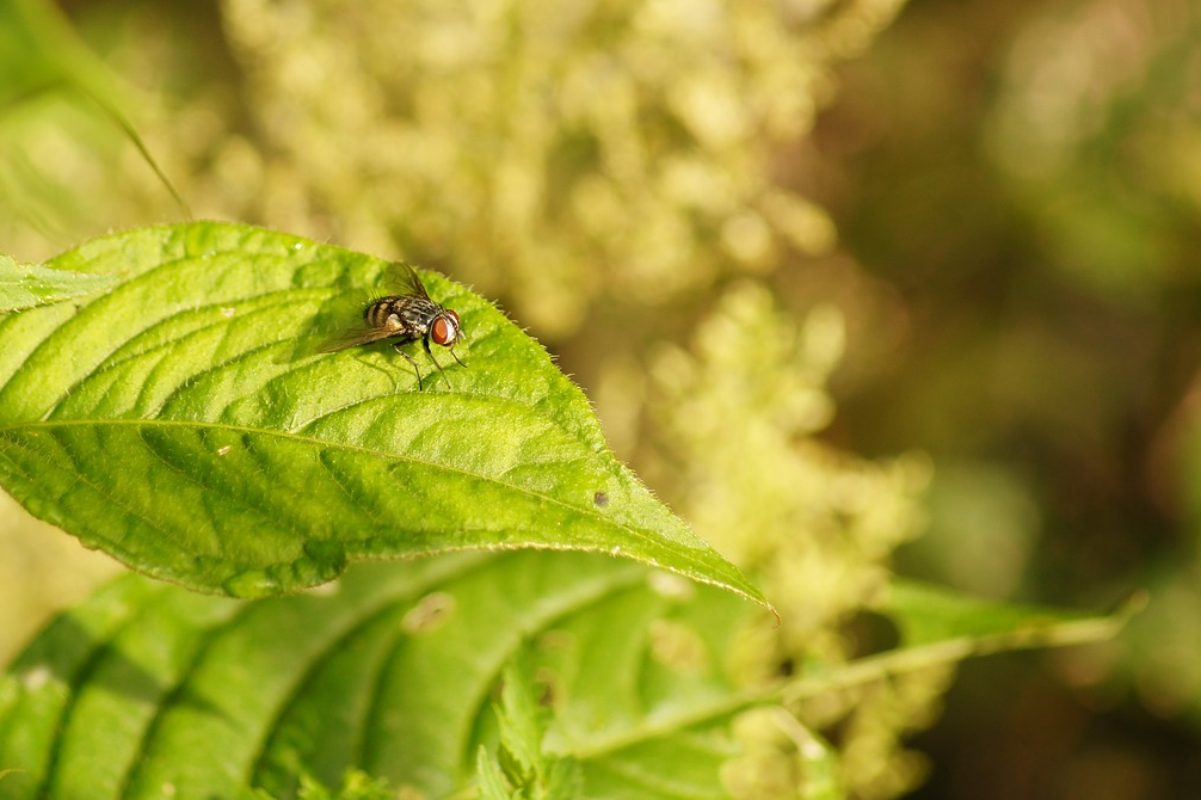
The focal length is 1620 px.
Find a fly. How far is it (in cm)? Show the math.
Location: (405, 324)
Edges: (322, 342), (462, 328)
Size in the image = sqrt((462 - 322)^2 + (342 - 328)^2) = 141 px
Physical size ≈ 1.0 cm
Depth = focal length * physical size / size in the image = 1620 * 1.0 / 141 = 11.5 cm
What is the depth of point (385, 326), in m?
0.115
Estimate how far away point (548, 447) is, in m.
0.101
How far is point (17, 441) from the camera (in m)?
0.107
